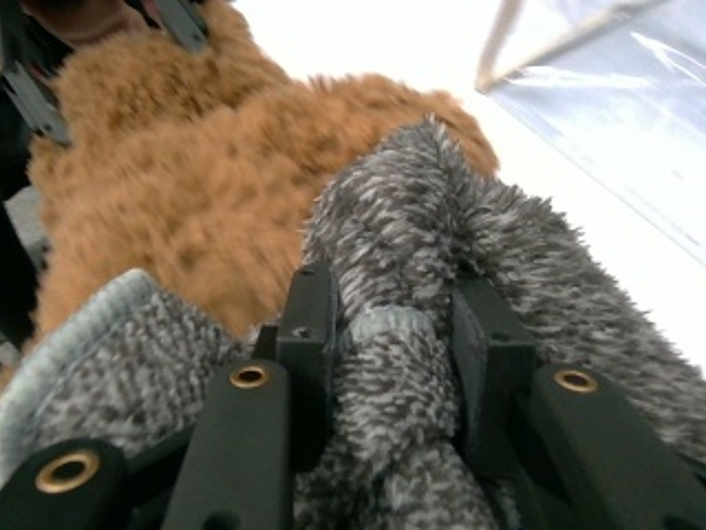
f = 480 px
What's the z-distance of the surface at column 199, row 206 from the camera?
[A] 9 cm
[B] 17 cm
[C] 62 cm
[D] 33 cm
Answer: B
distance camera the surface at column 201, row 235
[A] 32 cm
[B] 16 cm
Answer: B
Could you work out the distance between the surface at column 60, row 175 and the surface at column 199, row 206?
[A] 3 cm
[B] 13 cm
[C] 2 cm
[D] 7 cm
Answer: D
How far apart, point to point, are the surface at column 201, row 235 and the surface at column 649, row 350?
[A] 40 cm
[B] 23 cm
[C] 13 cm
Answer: C
